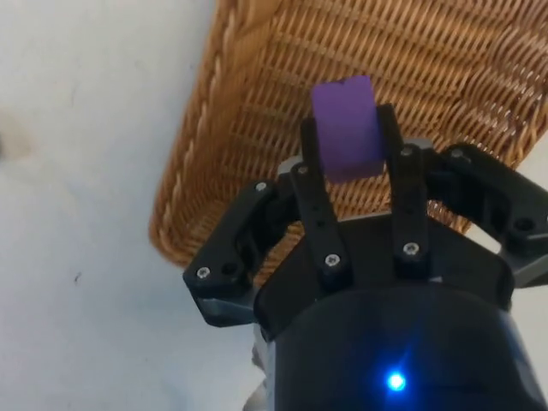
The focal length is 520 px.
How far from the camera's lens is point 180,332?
506 mm

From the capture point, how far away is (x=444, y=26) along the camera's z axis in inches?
12.33

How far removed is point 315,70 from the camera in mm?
325

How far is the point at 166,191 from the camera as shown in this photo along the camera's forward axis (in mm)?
316

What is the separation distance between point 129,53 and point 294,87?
10.6 cm

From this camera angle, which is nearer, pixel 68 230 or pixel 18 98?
pixel 18 98

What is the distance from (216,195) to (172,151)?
0.084 meters

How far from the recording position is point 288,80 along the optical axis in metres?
0.329

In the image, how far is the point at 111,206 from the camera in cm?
40.6

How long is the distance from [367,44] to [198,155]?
123mm

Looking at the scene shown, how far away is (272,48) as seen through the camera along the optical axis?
0.316 meters

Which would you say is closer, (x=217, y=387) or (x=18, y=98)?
(x=18, y=98)

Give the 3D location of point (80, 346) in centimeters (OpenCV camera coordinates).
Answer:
(-19.2, 13.0, 51.8)

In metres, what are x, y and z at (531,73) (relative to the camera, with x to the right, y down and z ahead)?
(0.147, -0.081, 0.302)

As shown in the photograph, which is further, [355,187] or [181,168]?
[355,187]

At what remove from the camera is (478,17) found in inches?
12.26

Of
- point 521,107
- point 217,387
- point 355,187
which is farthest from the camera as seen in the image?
point 217,387

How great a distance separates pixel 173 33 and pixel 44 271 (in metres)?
0.246

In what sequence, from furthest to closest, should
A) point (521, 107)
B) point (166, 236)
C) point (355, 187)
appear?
point (355, 187)
point (166, 236)
point (521, 107)

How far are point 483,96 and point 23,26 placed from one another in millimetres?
286

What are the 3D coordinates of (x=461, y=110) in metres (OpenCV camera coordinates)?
(0.122, -0.068, 0.342)

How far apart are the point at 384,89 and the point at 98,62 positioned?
0.183 meters

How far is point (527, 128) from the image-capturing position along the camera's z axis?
0.301 metres
